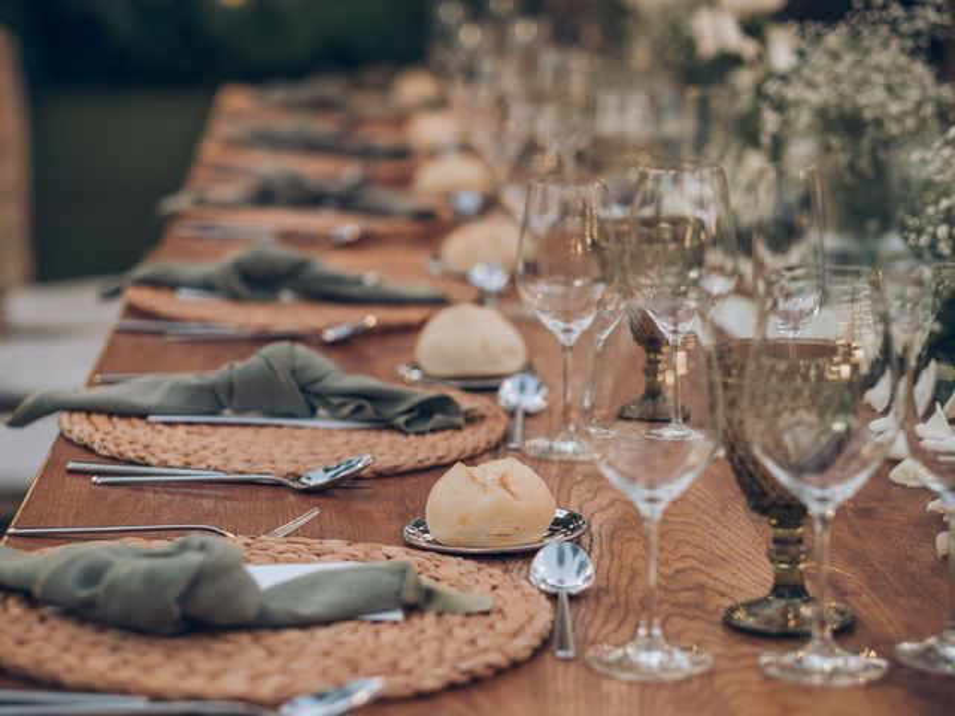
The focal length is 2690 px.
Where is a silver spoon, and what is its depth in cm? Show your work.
Location: (296, 484)
Edge pixels: (93, 481), (373, 460)
Apparent size = √((373 − 93)² + (481 − 460)²) = 281 px
True size ≈ 20.7 cm
Depth = focal length × true size / apparent size = 2690 × 20.7 / 281 = 198.2 cm
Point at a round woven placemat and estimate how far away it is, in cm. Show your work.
Location: (284, 443)
Edge pixels: (64, 434), (503, 434)
Apparent size = 503 − 64 = 439 px
True size ≈ 34.0 cm
Depth = focal length × true size / apparent size = 2690 × 34.0 / 439 = 208.3 cm
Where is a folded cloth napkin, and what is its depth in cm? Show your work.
Location: (258, 391)
Edge pixels: (30, 396), (460, 409)
Apparent size = √((460 − 30)² + (409 − 396)²) = 430 px
True size ≈ 34.5 cm
Depth = focal length × true size / apparent size = 2690 × 34.5 / 430 = 215.8 cm
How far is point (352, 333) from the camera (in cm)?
254.1
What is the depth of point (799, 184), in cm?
237.9
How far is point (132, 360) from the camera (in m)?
2.415
